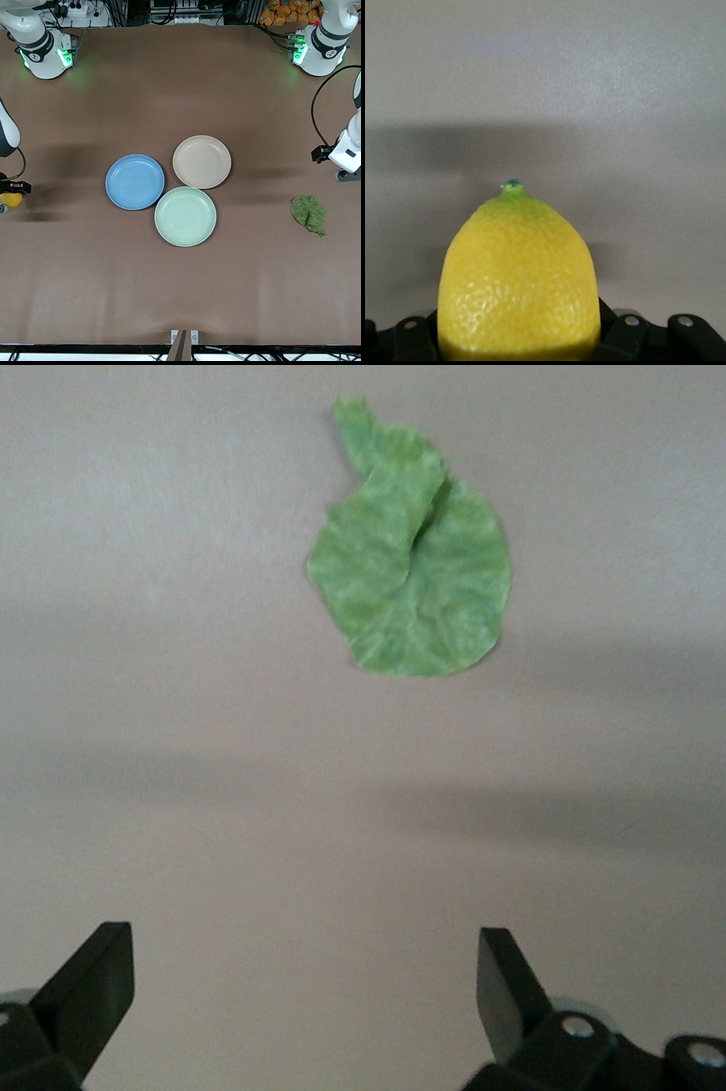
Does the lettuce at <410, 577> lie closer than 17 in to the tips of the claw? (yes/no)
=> yes
